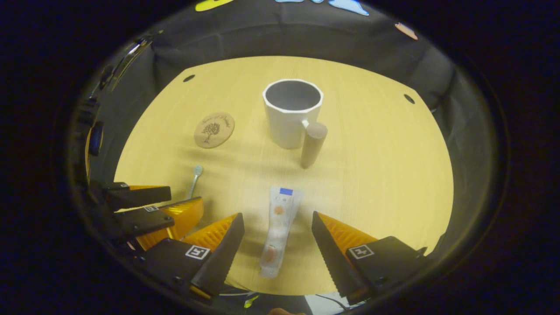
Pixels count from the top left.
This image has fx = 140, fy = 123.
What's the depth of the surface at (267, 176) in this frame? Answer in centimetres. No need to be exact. 22 cm
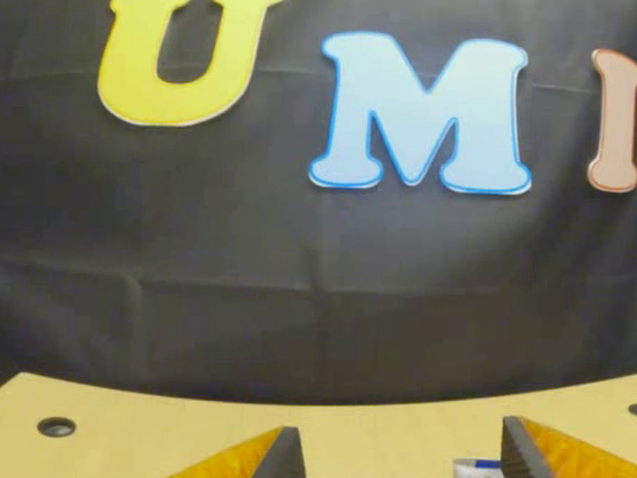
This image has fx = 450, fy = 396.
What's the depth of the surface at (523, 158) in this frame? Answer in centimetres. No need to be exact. 77 cm
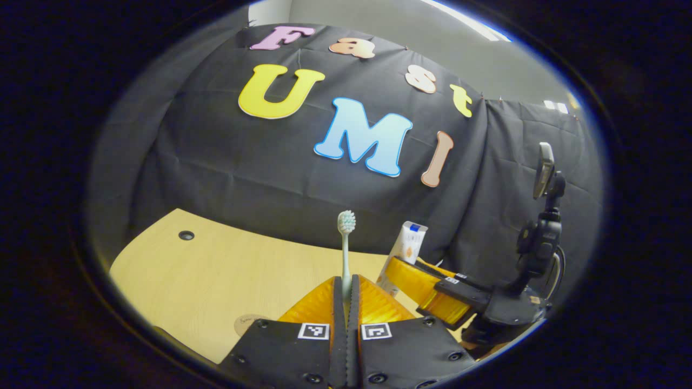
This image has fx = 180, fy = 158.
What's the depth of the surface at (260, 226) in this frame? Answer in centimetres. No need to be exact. 72 cm
